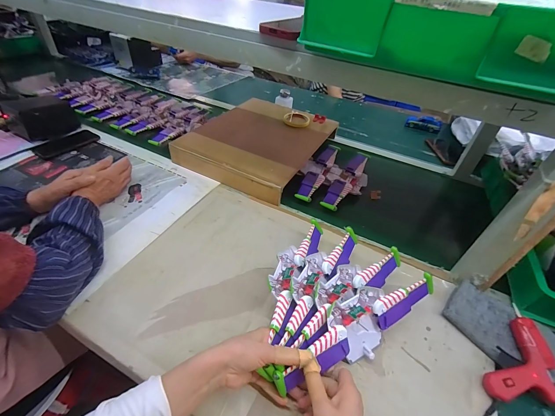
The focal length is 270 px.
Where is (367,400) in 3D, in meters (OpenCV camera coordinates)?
(0.132, 0.282, 0.395)

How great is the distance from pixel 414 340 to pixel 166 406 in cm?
39.0

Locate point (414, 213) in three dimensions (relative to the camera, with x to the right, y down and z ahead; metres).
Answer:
(0.494, 0.021, 0.972)

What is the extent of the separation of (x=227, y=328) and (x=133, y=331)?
0.487 feet

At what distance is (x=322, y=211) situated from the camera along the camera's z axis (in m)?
0.698

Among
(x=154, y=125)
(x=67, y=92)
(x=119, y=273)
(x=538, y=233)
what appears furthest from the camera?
(x=67, y=92)

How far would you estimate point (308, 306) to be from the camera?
0.419 meters

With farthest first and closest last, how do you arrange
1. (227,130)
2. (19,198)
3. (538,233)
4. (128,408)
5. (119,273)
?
(227,130)
(19,198)
(119,273)
(538,233)
(128,408)

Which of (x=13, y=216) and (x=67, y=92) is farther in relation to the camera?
(x=67, y=92)

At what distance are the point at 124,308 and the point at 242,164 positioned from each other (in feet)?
1.355

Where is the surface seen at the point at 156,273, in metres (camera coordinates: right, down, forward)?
(-0.232, 0.125, 0.517)

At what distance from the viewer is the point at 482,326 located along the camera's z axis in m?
0.467

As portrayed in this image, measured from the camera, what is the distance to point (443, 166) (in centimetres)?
88.8

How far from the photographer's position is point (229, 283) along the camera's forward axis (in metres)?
0.511

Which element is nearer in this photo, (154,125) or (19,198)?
(19,198)

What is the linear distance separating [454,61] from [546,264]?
47.9 cm

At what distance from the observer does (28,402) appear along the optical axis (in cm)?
50.2

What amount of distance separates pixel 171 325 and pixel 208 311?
6.2 cm

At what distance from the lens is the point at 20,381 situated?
1.498ft

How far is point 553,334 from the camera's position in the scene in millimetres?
477

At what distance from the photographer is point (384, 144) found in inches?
38.61

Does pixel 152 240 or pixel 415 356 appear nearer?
pixel 415 356

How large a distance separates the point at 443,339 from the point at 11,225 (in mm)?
864
